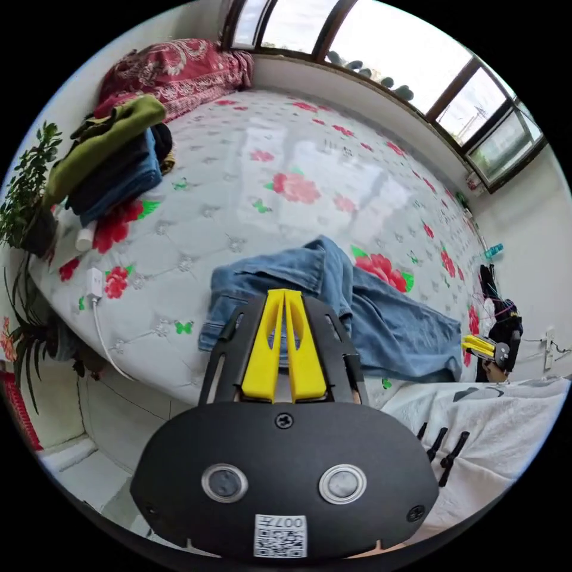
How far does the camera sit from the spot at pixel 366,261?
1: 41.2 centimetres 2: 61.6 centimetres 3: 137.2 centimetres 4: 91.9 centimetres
1
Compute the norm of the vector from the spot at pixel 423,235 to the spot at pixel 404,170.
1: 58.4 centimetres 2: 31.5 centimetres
1
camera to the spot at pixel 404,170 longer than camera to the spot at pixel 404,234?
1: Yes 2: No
1
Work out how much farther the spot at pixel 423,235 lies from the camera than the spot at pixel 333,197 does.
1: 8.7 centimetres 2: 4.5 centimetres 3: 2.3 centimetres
1
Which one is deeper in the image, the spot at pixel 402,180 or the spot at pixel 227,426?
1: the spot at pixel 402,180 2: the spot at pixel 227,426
1
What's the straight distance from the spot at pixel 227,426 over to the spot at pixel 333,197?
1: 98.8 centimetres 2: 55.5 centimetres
2
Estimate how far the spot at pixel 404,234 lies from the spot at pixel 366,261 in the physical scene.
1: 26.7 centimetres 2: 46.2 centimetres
1
